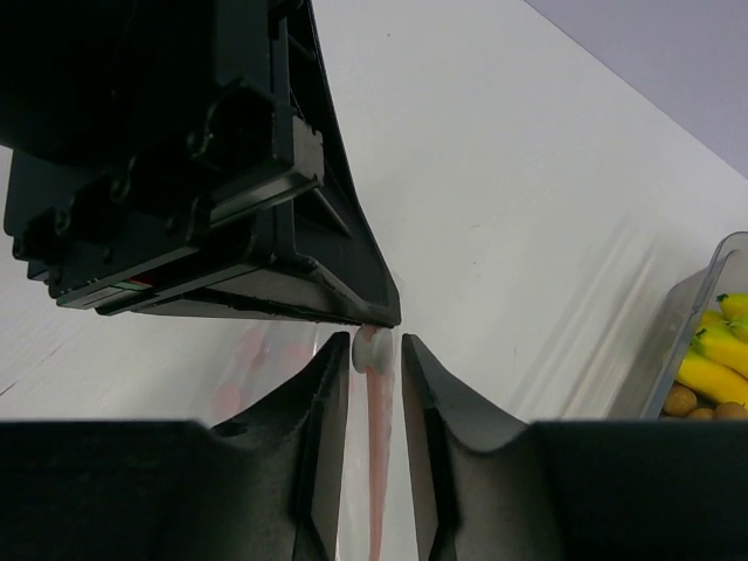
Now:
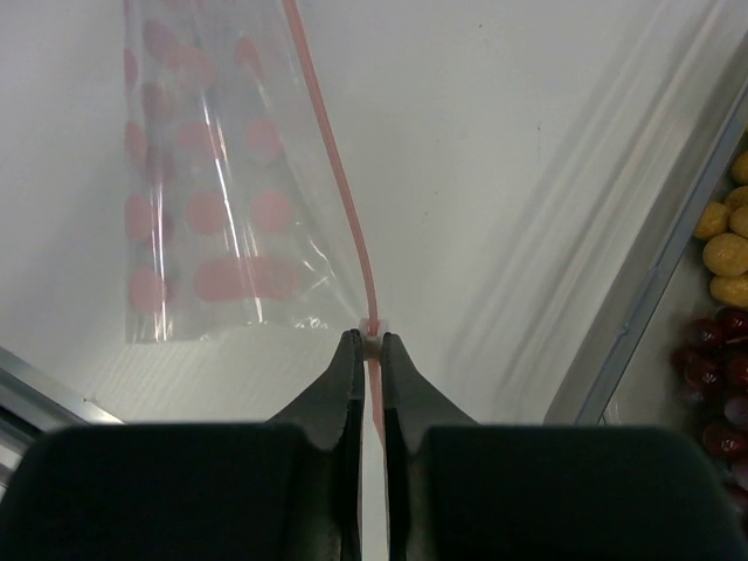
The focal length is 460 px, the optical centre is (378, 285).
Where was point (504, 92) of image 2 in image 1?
[490, 319]
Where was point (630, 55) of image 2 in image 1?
[586, 297]
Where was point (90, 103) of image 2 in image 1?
hidden
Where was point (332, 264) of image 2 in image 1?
hidden
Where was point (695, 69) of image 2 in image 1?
[633, 313]
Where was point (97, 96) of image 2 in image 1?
hidden
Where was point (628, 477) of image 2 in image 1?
on the gripper
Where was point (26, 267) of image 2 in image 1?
hidden
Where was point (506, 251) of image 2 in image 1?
hidden
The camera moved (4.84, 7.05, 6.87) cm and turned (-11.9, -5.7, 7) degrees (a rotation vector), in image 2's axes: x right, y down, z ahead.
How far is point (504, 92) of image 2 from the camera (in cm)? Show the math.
Match in image 1: (490, 319)
Lens distortion: small
Without the rotation = (490, 319) rotated by (11.9, 5.7, -7) degrees = (539, 205)
Disparity in y = 205 - 92 = 113 px
Pixels from centre = 205 - 285 = -80 px
Depth = (focal length * move down - pixels from centre * move ahead) / disparity = (460 * 7.05 - (-80) * 6.87) / 113 = (3243 - (-549.6)) / 113 = 3792.6 / 113 = 33.6 cm
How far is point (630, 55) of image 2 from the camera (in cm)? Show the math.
Match in image 1: (586, 297)
Lens distortion: small
Without the rotation = (586, 297) rotated by (11.9, 5.7, -7) degrees = (643, 168)
Disparity in y = 168 - 55 = 113 px
Pixels from centre = 168 - 285 = -117 px
Depth = (focal length * move down - pixels from centre * move ahead) / disparity = (460 * 7.05 - (-117) * 6.87) / 113 = (3243 - (-803.79)) / 113 = 4046.79 / 113 = 35.8 cm
